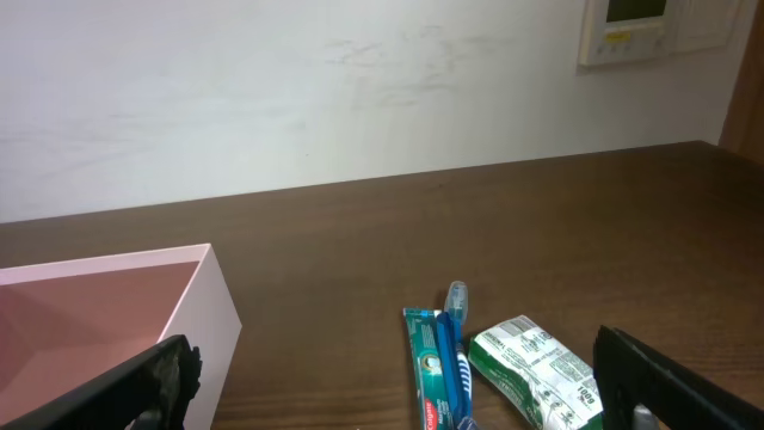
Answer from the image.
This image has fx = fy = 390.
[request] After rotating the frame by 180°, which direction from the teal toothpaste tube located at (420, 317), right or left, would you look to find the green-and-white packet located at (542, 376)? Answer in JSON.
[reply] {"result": "left"}
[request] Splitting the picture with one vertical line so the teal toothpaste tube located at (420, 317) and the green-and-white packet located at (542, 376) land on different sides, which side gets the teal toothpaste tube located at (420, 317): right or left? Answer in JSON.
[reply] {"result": "left"}
